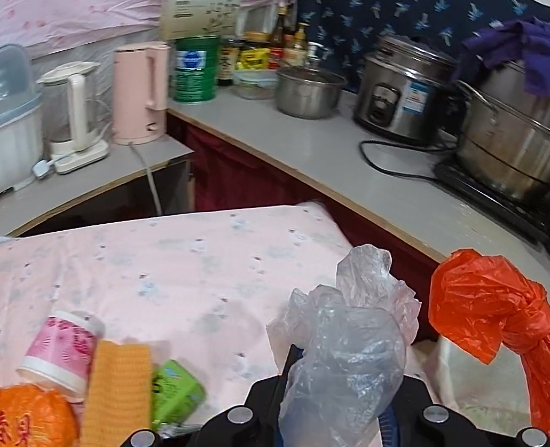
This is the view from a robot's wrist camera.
Q1. Depth ordering question: pixel column 106, row 360 in front of pixel column 114, row 189 relative to the camera? (Y/N)
A1. Y

Q2. From the viewpoint of this shot, is pixel column 507, row 42 under 8 in away? (Y/N)
A2. N

Q3. distance camera pixel column 528, row 324
A3. 6 in

Q4. What is the distance between the camera and pixel column 125, row 160?
A4. 27 in

Q5. Please determine how far apart pixel column 507, row 42 and pixel column 366, row 413 are.
A5. 25 in

Q6. I want to know how far pixel column 366, row 413 is from the camera.
A6. 3 in

Q7. what is distance of pixel column 285, row 401 to the camera
A7. 3 in

